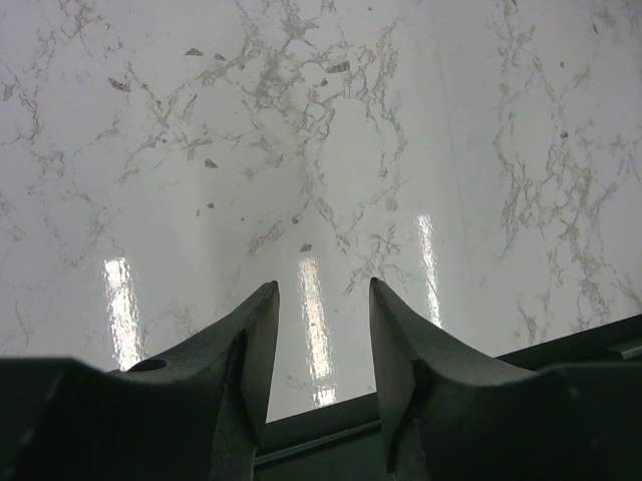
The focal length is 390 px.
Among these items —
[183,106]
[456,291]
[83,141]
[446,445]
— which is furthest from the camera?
[456,291]

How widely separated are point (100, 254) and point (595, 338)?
52.3cm

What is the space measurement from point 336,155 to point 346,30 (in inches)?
4.73

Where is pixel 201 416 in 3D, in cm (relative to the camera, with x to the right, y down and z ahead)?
(-1.9, 2.6, 5.8)

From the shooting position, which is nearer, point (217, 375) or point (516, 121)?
point (217, 375)

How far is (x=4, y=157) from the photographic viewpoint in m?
0.270

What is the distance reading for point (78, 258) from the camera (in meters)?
0.283

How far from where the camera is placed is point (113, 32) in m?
0.297

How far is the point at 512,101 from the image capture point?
0.427 metres

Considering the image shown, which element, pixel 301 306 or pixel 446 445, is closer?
pixel 446 445

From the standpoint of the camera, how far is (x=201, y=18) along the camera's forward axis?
319 millimetres

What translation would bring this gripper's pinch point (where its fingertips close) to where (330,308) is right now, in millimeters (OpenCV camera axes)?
(5, 40, 197)

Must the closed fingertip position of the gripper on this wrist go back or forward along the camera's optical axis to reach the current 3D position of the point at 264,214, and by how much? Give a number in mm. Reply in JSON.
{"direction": "forward", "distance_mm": 181}

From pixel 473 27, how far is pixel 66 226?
429 mm

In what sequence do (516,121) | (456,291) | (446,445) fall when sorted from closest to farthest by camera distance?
1. (446,445)
2. (456,291)
3. (516,121)

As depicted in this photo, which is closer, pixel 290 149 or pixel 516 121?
pixel 290 149

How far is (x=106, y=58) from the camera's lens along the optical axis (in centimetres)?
29.5

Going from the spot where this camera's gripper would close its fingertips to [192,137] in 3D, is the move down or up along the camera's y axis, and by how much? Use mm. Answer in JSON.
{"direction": "up", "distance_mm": 102}

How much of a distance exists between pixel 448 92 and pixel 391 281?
0.663ft

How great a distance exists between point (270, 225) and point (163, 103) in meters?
0.128

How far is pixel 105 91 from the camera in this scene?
0.962 ft

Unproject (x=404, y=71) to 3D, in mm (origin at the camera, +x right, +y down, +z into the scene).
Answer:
(76, -167, 382)

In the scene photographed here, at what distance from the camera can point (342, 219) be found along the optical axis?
1.160 ft

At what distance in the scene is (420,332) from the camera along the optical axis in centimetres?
9.5

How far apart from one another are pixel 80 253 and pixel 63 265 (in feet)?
0.045

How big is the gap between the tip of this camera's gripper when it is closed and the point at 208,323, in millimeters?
192

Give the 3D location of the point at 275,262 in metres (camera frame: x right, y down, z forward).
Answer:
(-0.043, 0.017, 0.331)
